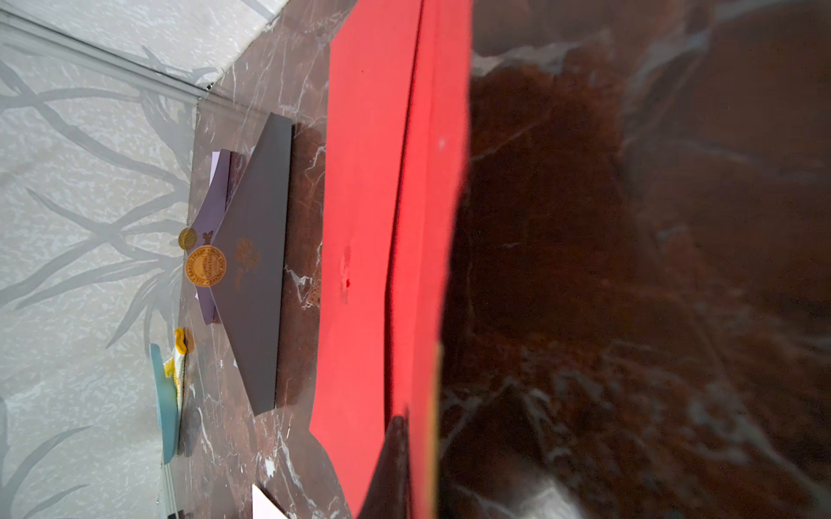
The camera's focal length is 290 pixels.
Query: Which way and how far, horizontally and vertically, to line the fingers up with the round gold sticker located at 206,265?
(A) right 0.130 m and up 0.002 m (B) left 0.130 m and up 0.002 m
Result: B
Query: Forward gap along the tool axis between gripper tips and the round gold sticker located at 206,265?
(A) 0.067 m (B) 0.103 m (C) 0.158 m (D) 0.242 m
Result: B
